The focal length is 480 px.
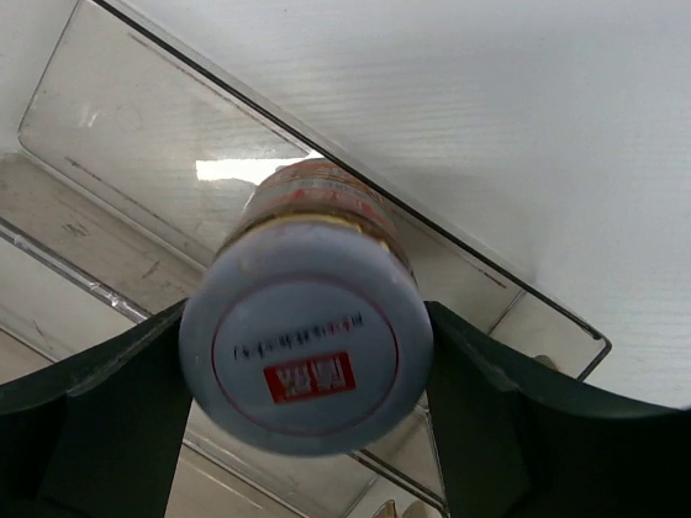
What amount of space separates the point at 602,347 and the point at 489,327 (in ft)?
0.165

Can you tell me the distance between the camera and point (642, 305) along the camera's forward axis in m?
0.209

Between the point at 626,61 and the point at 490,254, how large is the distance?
0.090 meters

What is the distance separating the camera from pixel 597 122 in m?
0.192

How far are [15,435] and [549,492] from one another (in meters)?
0.071

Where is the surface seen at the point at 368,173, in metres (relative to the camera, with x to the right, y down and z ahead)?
(0.009, -0.035, 0.199)

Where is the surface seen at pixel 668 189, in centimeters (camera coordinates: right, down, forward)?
(13.0, -2.8, 19.7)

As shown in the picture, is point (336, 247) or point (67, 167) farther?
point (67, 167)

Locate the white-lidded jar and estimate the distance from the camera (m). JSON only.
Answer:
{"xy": [306, 359], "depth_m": 0.104}

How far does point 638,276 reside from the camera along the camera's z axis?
0.206 m

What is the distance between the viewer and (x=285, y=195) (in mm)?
127

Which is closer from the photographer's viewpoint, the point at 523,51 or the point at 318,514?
the point at 523,51

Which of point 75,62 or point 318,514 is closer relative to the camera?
point 75,62

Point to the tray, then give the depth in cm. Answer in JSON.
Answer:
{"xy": [126, 112], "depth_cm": 19.7}

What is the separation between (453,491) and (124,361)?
0.079 m

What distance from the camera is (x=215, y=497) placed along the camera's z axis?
9.38 inches

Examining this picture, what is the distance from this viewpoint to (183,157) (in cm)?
20.0

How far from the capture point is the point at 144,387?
104 mm

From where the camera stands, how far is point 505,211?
20.1 cm
